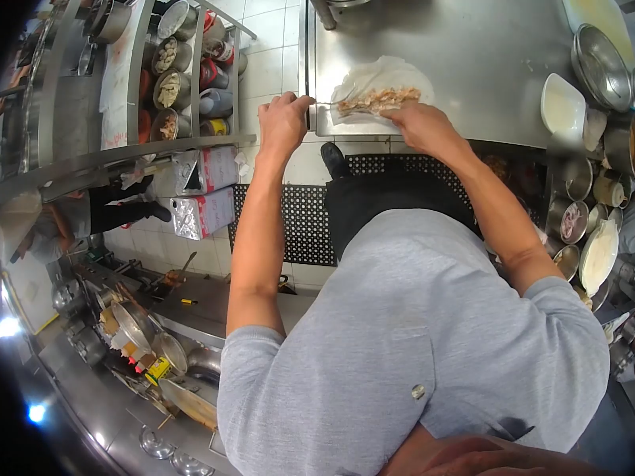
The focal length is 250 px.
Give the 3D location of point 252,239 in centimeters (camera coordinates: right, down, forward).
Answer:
(-10.0, 0.4, 36.3)

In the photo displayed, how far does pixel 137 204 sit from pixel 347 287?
1.966 meters

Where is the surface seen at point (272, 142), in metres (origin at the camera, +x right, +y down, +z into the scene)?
(-0.075, -0.150, 0.364)

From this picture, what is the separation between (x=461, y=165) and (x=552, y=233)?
49.6 centimetres

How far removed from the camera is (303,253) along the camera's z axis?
0.724 metres

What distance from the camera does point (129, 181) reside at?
3.171 feet

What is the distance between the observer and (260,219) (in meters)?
0.364

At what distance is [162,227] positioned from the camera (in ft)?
5.695

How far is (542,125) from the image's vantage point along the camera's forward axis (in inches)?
12.84

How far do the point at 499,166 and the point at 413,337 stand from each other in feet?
3.511

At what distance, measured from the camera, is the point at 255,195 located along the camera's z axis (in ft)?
1.213

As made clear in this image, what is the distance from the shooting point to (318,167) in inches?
49.94

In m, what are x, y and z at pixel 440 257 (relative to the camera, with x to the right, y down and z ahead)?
(0.145, 0.025, 0.265)

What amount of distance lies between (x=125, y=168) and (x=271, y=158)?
0.972 metres

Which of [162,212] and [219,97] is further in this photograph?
[162,212]

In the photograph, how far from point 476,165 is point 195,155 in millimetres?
1200

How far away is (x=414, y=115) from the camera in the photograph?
30.6 centimetres

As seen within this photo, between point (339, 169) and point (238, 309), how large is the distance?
1041 millimetres

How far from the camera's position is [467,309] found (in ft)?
0.606
